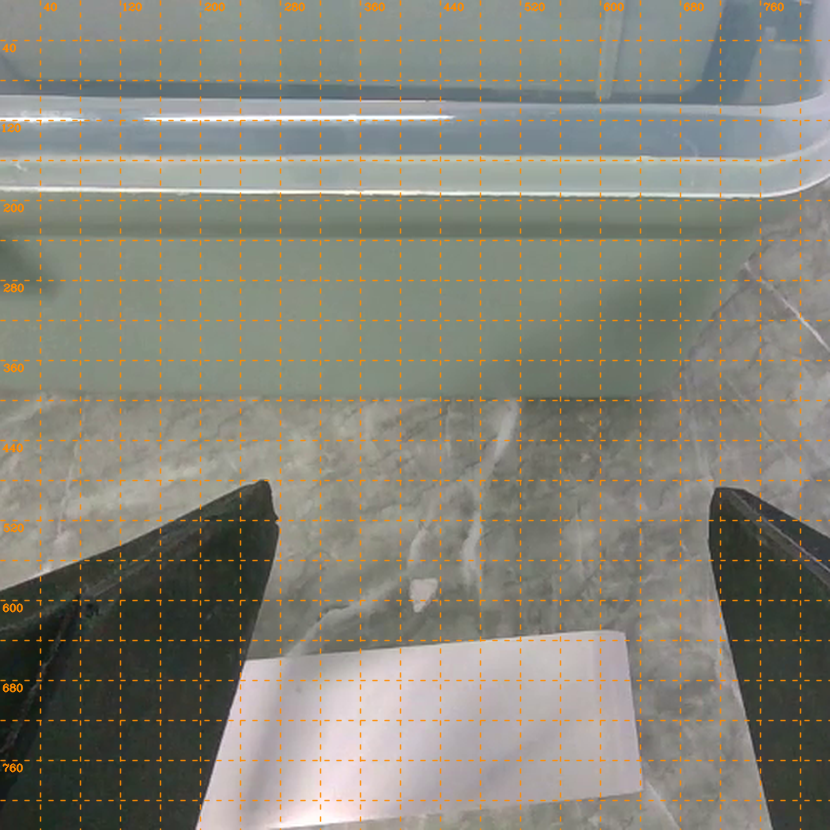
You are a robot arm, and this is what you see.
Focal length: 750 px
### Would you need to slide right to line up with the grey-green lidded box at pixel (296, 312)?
no

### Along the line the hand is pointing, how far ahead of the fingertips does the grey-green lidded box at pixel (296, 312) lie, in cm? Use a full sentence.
Depth-wise, along the approach, the grey-green lidded box at pixel (296, 312) lies in front of the fingers by 5.0 cm.

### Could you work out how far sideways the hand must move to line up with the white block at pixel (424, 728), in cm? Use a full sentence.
Relative to the jaws, the side-to-side position of the white block at pixel (424, 728) is 1.3 cm to the left.

